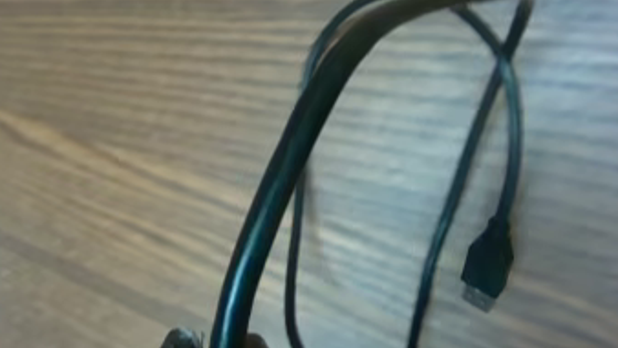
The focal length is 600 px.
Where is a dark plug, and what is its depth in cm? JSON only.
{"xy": [489, 253], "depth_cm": 25.2}
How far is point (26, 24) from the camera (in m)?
0.370
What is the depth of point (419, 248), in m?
0.266
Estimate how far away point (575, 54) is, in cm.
24.3
